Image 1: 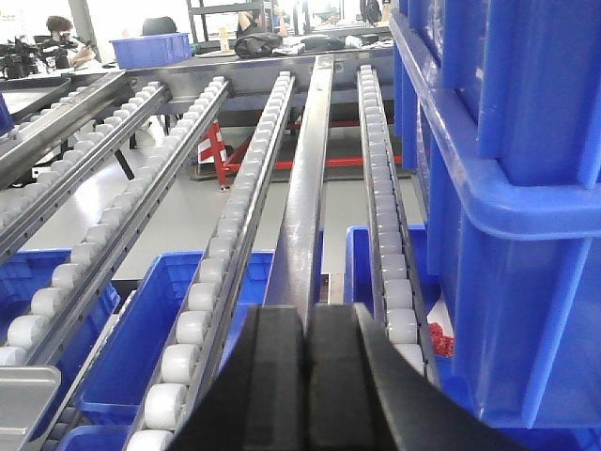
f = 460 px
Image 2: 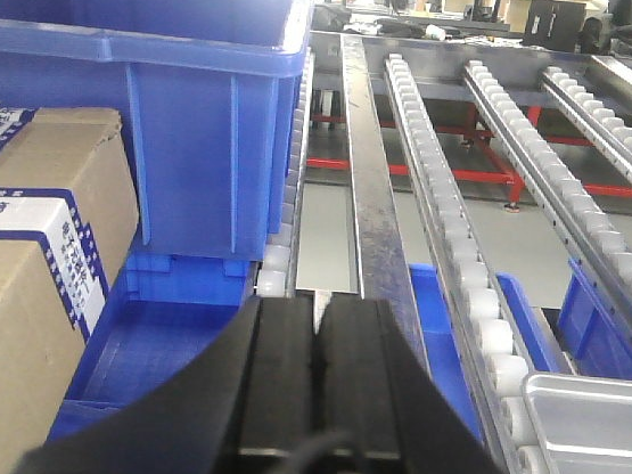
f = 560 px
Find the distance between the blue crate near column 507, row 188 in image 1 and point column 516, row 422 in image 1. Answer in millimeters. The estimated distance from point column 516, row 422 in image 1 to the blue crate near column 507, row 188 in image 1 is 158 mm.
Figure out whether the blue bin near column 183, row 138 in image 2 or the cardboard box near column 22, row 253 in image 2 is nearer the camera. Checking the cardboard box near column 22, row 253 in image 2 against the blue bin near column 183, row 138 in image 2, the one with less depth is the cardboard box.
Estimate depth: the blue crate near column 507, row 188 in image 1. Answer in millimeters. From where the picture was taken, the blue crate near column 507, row 188 in image 1 is about 195 mm away.
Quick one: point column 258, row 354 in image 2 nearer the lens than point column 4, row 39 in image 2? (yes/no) yes
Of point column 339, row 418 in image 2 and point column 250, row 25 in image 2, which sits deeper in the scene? Of point column 339, row 418 in image 2 and point column 250, row 25 in image 2, the camera is farther from point column 250, row 25 in image 2.
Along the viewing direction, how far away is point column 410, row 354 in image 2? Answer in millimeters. The depth of point column 410, row 354 in image 2 is 99 mm.
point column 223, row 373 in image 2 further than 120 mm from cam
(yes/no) no
